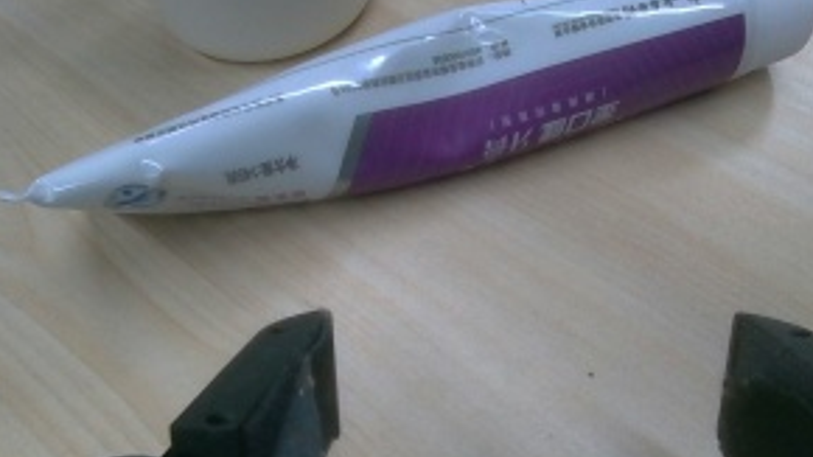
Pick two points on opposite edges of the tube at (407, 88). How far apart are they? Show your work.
True size ≈ 3.6 cm
Edge pixels: (390, 31), (434, 179)
Size in the image = √((434 − 390)² + (179 − 31)²) = 154 px
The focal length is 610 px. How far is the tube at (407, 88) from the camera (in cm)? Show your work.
Depth = focal length × true size / size in the image = 610 × 3.6 / 154 = 14.3 cm
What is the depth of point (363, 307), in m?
0.146
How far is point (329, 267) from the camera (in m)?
0.151
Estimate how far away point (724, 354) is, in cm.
13.5
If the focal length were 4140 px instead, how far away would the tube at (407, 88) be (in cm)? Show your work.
Depth = focal length × true size / size in the image = 4140 × 3.6 / 154 = 96.8 cm
